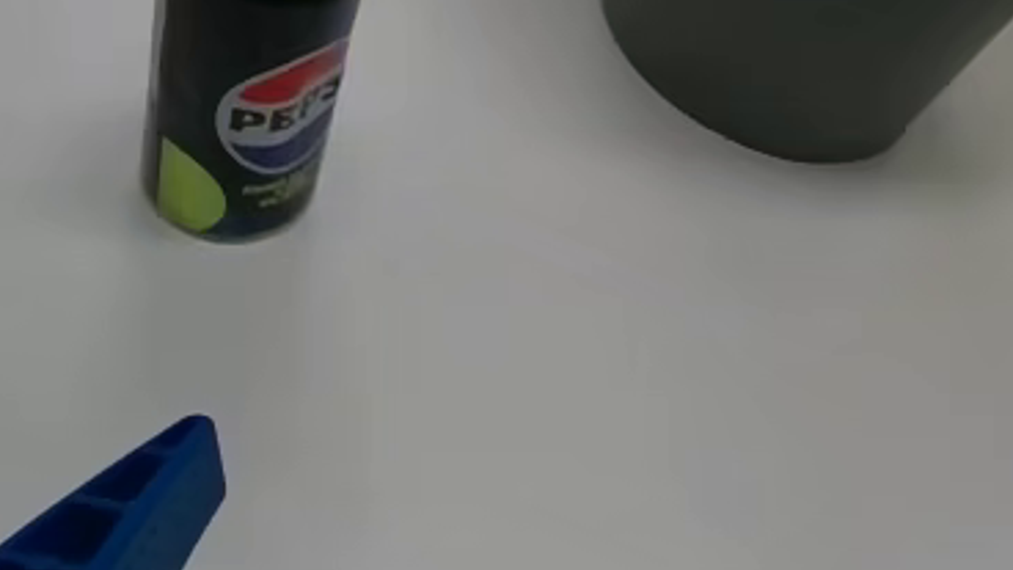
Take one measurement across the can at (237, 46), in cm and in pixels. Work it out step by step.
Physical size ~ 5.0 cm
Edges: (151, 40), (346, 54)
Size in the image = sqrt((346 - 151)**2 + (54 - 40)**2) = 196 px
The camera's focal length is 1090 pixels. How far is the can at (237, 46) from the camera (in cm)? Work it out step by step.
Depth = focal length * physical size / size in the image = 1090 * 5.0 / 196 = 27.8 cm
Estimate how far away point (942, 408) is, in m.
0.384
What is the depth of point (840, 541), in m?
0.332
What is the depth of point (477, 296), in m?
0.346
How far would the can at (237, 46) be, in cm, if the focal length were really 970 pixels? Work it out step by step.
Depth = focal length * physical size / size in the image = 970 * 5.0 / 196 = 24.7 cm
